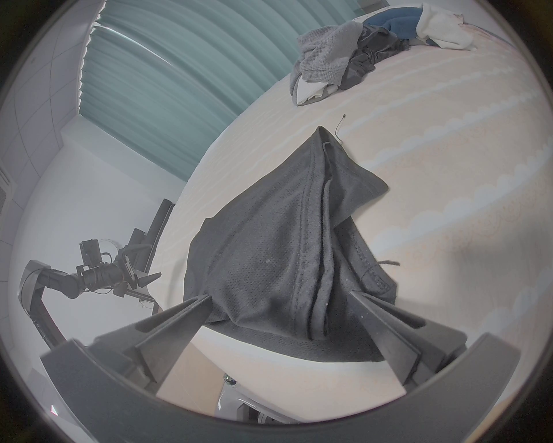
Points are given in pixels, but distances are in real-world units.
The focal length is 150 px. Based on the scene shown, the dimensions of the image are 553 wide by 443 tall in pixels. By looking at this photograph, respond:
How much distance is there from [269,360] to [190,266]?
0.697 feet

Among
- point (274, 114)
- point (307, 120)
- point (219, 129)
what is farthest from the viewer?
point (219, 129)

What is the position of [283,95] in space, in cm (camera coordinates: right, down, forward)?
(3.0, -49.0, 47.3)

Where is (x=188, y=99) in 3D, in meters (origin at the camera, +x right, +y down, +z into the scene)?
(-0.955, -1.328, 1.197)

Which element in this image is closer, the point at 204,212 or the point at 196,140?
the point at 204,212

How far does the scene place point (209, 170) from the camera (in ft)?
2.12

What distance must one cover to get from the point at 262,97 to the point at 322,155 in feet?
3.56

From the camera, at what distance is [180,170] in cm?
215.2

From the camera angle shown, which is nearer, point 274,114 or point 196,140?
point 274,114

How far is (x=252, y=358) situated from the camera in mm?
111

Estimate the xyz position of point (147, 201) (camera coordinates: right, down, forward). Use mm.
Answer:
(-2144, -346, 2006)

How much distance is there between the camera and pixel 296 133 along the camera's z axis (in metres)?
0.25

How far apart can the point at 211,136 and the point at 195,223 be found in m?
1.70

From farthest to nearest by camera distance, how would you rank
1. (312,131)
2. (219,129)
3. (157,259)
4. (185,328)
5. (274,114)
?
(219,129)
(157,259)
(274,114)
(312,131)
(185,328)

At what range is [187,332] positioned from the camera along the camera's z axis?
0.204 feet

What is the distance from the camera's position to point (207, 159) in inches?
36.76

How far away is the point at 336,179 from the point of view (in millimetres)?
123

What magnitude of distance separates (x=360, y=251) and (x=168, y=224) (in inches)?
44.25

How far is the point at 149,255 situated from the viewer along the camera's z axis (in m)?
1.80

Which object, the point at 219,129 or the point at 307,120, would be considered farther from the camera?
the point at 219,129

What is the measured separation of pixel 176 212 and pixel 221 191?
0.67 meters

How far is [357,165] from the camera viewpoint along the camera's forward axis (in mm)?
126

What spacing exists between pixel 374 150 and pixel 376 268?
4.59 inches
